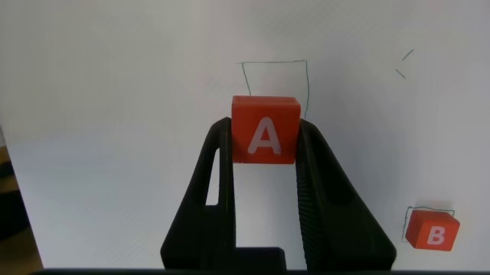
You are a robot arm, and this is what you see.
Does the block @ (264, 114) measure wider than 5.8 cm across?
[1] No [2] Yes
[1]

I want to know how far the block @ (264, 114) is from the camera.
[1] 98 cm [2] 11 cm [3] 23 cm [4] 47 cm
[2]

